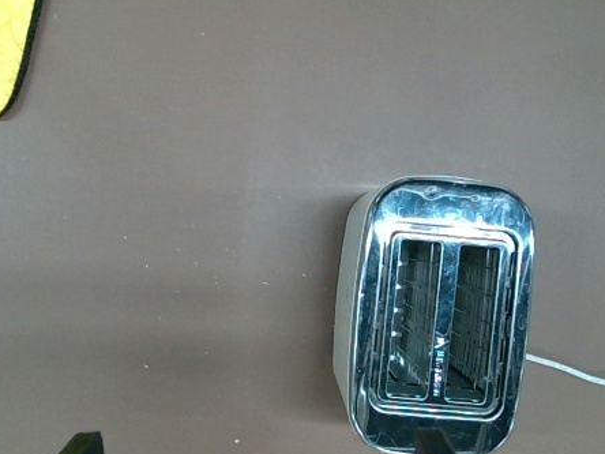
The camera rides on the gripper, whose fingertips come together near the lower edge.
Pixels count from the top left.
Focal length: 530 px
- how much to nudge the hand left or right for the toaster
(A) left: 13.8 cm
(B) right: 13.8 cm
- B
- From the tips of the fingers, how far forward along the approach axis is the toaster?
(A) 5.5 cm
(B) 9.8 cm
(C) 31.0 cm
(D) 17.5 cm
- C
